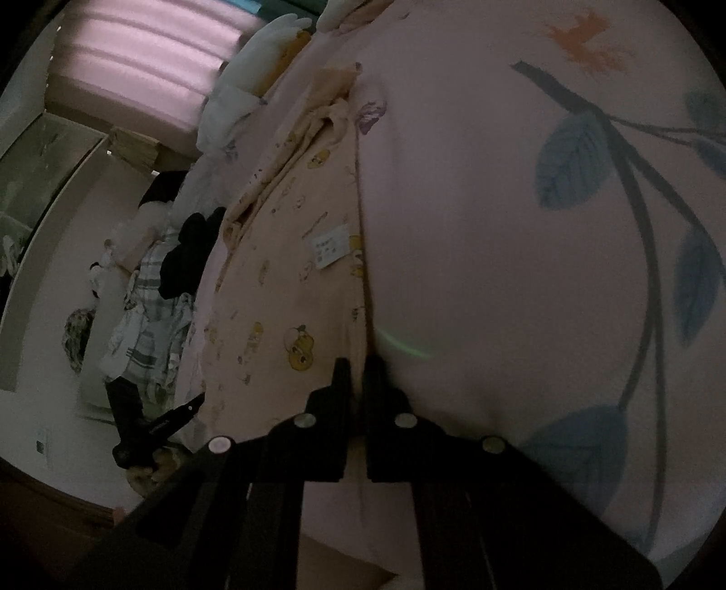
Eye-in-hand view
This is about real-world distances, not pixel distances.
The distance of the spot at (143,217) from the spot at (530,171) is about 1633 millimeters.
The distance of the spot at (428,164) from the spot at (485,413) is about 108 millimeters.
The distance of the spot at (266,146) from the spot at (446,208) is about 687 millimeters.
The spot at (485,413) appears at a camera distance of 73 millimeters.
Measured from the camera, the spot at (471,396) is 78 millimeters away.
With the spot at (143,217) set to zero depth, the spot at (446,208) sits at -992 millimeters.
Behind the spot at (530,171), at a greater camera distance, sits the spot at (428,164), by 42 millimeters.
